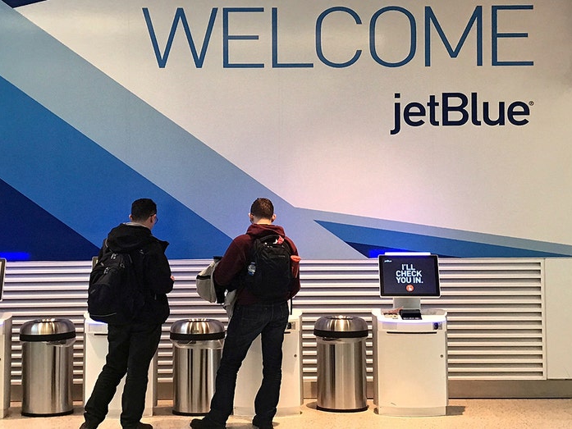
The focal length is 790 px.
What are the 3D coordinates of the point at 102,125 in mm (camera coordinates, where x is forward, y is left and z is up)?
(6583, 1520, 743)

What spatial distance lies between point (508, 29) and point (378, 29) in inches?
42.7

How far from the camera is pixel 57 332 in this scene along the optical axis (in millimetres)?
6021

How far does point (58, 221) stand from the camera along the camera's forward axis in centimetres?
659

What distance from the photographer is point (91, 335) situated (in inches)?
233

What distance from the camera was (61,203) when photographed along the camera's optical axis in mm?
6580

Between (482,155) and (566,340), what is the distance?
66.4 inches

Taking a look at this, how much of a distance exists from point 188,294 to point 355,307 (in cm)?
140

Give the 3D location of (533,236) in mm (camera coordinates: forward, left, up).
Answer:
(6580, -2054, -184)

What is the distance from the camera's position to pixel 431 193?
21.6 ft

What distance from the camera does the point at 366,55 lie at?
662cm

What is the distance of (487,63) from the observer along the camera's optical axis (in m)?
6.61

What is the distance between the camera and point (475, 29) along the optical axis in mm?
6620

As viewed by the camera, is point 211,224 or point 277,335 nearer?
point 277,335

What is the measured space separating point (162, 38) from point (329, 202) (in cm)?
195

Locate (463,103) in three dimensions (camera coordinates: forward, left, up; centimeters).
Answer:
(660, -148, 92)

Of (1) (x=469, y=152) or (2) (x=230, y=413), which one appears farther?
(1) (x=469, y=152)

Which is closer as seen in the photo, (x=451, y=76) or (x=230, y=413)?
(x=230, y=413)

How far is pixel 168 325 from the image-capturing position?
664 cm

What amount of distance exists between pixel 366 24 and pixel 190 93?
158cm

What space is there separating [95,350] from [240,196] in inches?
67.0
